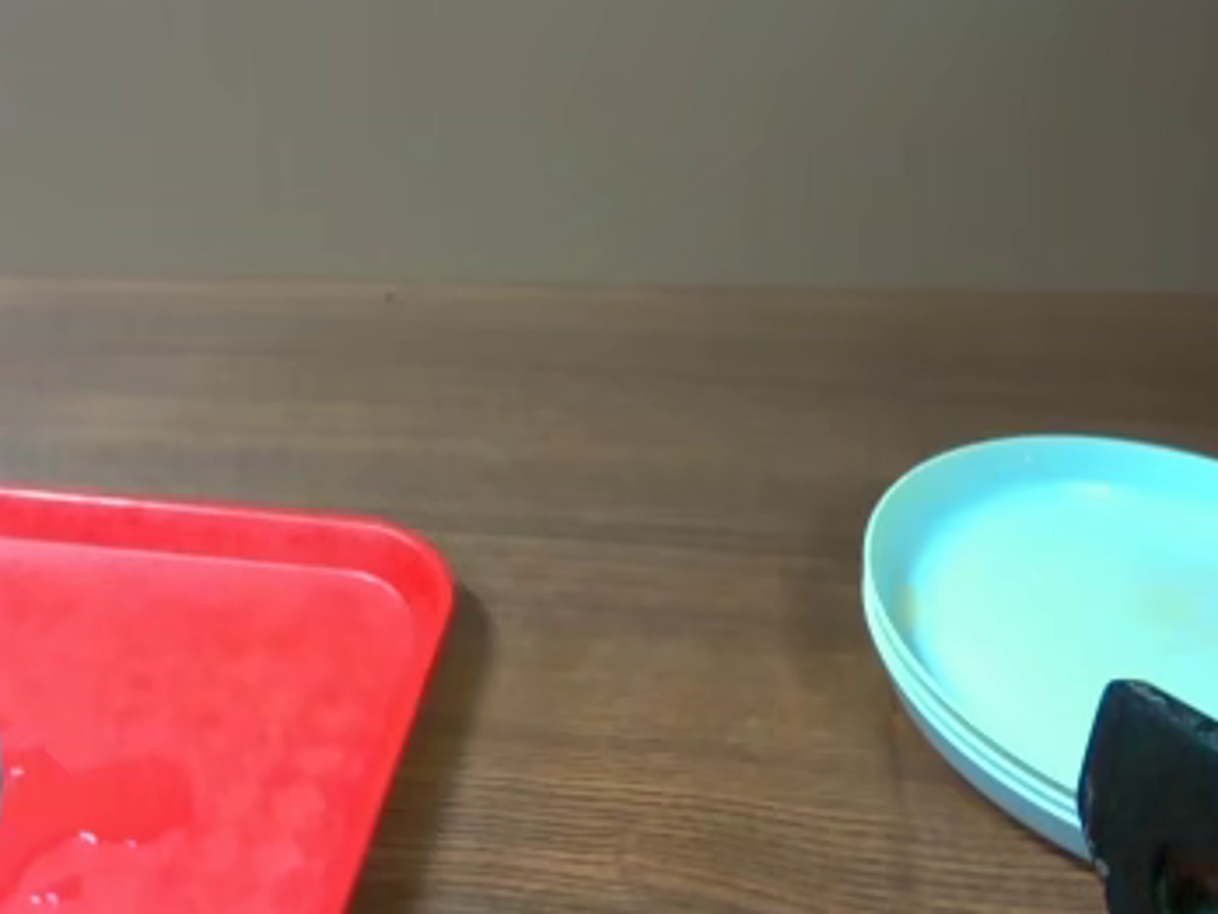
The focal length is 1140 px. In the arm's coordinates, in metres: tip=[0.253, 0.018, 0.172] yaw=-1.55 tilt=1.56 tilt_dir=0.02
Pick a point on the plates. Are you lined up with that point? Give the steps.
Plates: pixel (1216, 618)
Going straight down, the gripper lands: below the picture
Offset right in the picture ~ 0.210 m
Offset up in the picture ~ 0.214 m
Picture right, in the arm's axes = (cos(yaw), sin(yaw)) = (cos(-1.55), sin(-1.55)) = (0.021, -1.000)
Picture up, in the arm's axes = (-sin(yaw), cos(yaw)) = (1.000, 0.021)
Move = offset right * picture right + offset up * picture up = 0.210 * (0.021, -1.000) + 0.214 * (1.000, 0.021) = (0.218, -0.206) m
New position = tip + move = (0.253, 0.018) + (0.218, -0.206) = (0.471, -0.188) m
Length of the move = sqrt(0.218**2 + (-0.206)**2) = 0.300 m
Lined up (within 0.02 m)? 0.300 >= 0.02, so no
